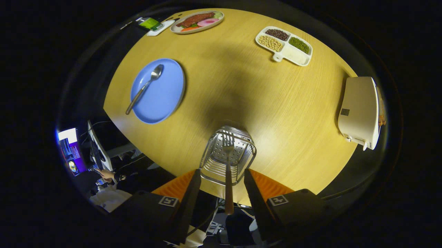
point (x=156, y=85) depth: 25.8 cm
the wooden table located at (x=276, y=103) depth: 22.9 cm
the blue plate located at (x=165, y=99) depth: 26.0 cm
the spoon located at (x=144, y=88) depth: 25.5 cm
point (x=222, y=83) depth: 24.1 cm
